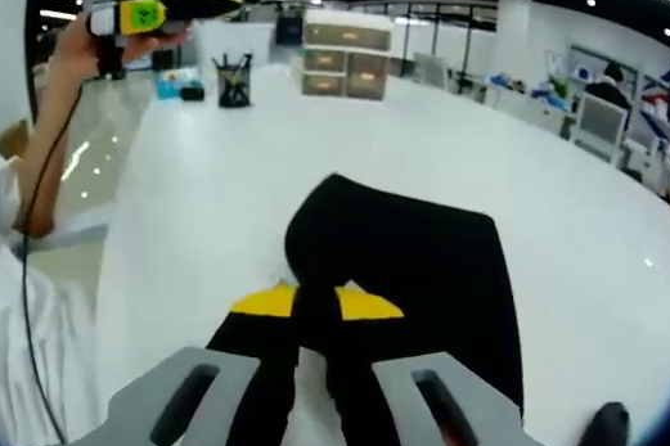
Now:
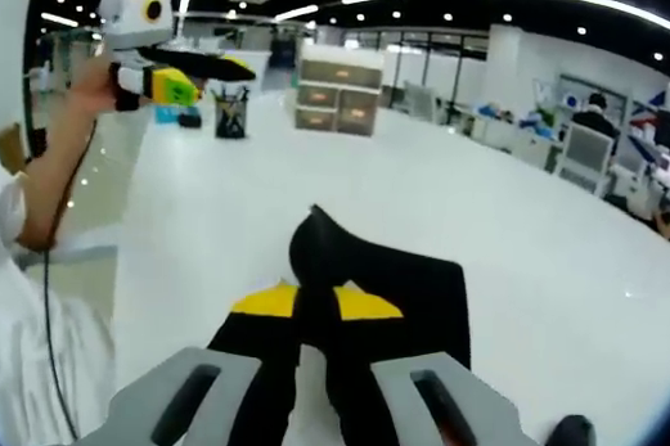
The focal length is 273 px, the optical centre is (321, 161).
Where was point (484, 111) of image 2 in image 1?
[496, 80]
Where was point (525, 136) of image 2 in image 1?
[538, 107]
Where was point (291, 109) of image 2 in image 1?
[298, 76]
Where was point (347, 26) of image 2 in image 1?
[353, 0]
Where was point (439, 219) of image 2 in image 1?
[459, 181]
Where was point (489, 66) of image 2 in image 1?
[499, 36]
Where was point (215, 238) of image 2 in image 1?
[212, 206]
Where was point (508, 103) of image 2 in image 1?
[520, 73]
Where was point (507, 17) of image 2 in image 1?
out of view
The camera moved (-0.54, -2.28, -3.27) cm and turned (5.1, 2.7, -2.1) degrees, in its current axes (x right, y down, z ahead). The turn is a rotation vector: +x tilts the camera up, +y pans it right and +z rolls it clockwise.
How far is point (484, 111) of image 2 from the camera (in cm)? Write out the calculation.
Match in image 1: (496, 80)
Lens distortion: too large to triangulate
Estimated depth ≈ 274.5 cm
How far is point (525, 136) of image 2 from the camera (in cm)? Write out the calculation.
Match in image 1: (538, 107)
Lens distortion: too large to triangulate
Estimated depth ≈ 205.5 cm
